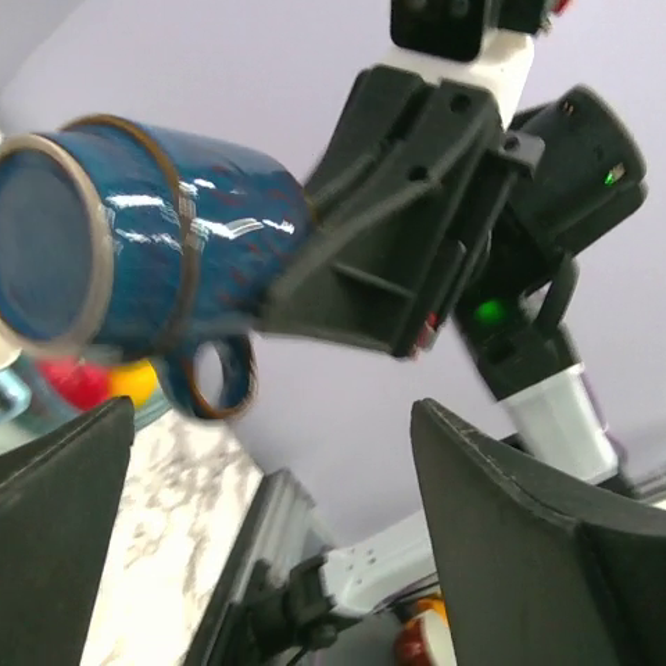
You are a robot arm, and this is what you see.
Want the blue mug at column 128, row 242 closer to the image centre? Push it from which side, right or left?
left
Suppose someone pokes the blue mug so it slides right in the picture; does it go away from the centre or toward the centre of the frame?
toward the centre
